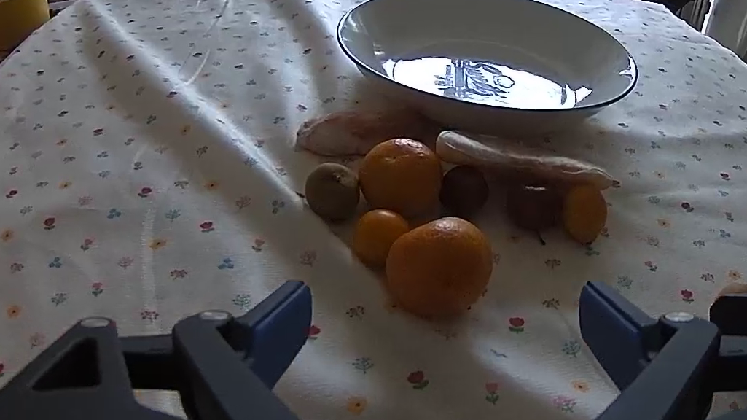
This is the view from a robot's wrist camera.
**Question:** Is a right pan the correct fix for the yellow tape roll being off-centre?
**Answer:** no

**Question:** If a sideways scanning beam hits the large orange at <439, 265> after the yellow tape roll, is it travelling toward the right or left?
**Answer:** right

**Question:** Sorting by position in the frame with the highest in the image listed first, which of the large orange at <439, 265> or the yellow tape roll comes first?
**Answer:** the yellow tape roll

